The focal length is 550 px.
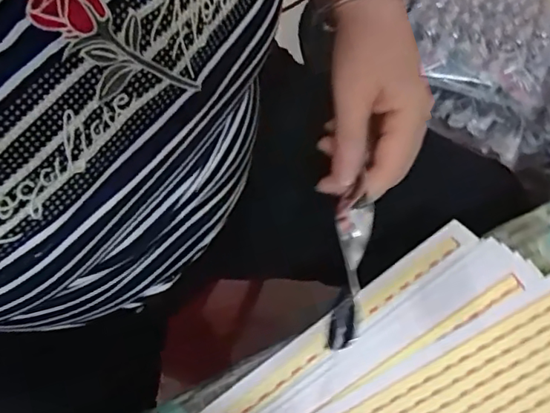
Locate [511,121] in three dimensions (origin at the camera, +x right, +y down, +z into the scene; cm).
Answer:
(33.8, -12.2, 78.7)

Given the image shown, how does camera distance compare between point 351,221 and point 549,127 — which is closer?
point 351,221

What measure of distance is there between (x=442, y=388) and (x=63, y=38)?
0.29 m

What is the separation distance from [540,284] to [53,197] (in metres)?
0.30

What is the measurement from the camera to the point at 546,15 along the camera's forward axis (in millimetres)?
853

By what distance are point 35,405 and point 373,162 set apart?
0.34m

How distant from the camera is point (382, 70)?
0.33m

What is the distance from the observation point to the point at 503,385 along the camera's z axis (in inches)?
13.36

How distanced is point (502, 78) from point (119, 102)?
66.4 cm

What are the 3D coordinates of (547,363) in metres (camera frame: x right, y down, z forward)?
(0.169, 0.098, 0.341)

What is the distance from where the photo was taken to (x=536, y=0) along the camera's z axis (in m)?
0.86

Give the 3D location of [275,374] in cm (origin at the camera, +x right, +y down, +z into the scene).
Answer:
(0.0, 10.7, 35.3)

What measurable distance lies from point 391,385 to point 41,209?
23.4 cm

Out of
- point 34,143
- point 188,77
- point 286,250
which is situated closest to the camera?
point 34,143

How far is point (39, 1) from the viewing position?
20.8 centimetres

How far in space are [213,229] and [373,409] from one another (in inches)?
6.21

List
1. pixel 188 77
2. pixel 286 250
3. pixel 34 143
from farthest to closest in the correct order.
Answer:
pixel 286 250
pixel 188 77
pixel 34 143

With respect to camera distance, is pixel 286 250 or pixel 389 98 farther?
pixel 286 250

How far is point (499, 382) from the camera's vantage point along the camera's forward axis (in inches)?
13.39

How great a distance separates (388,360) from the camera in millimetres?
351

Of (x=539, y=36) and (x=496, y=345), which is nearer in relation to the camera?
(x=496, y=345)

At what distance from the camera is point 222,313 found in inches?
27.60

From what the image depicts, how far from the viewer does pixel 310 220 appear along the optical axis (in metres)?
0.56
